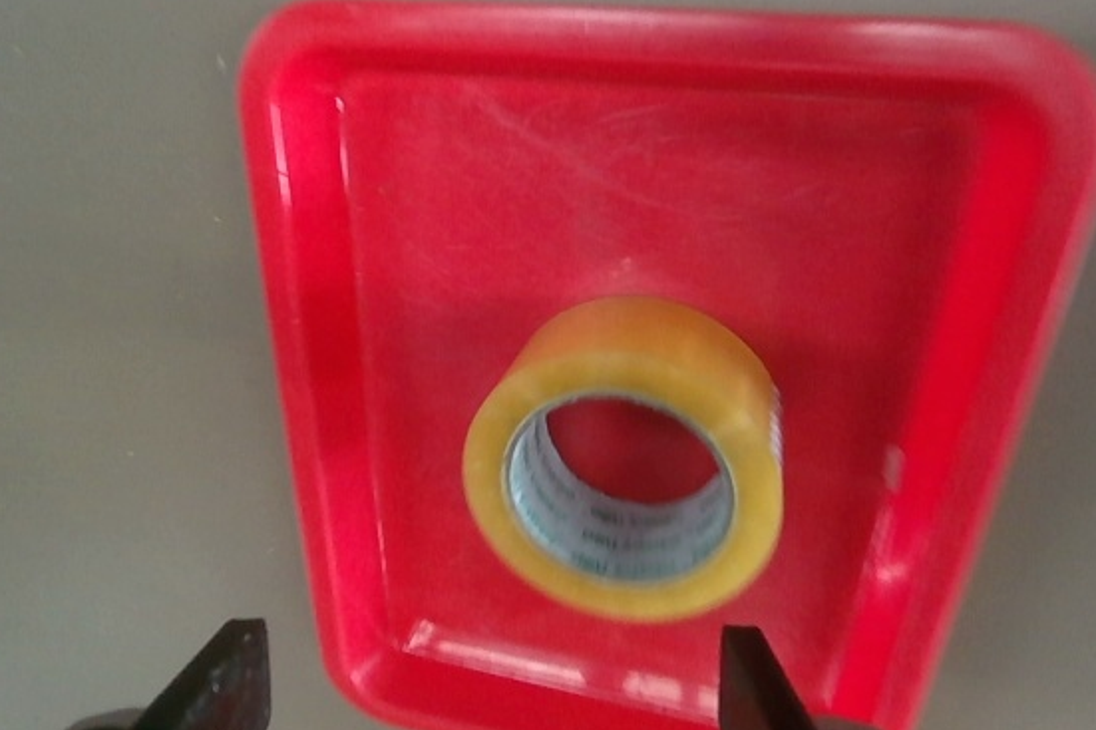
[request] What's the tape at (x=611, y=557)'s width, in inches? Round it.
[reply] 4 inches.
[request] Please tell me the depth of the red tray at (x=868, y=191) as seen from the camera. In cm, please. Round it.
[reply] 25 centimeters.
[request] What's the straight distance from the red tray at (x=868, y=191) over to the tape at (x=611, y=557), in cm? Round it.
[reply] 16 centimeters.
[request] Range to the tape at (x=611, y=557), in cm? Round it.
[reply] 30 centimeters.
